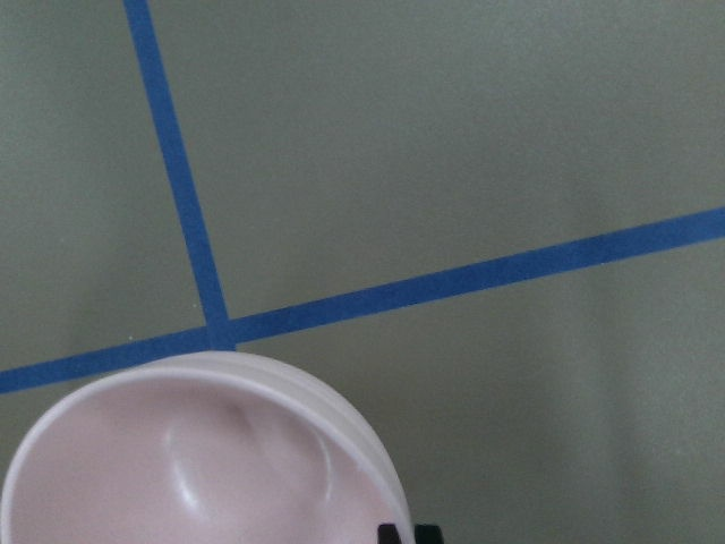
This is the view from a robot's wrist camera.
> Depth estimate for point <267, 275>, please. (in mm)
203 millimeters.
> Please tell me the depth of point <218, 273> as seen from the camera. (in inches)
It's about 8.2 inches away.
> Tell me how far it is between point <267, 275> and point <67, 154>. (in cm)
approx 10.0 centimeters
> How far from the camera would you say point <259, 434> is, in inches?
It's about 7.7 inches away.
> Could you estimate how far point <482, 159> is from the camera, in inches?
It's about 7.3 inches away.
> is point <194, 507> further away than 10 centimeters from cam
yes
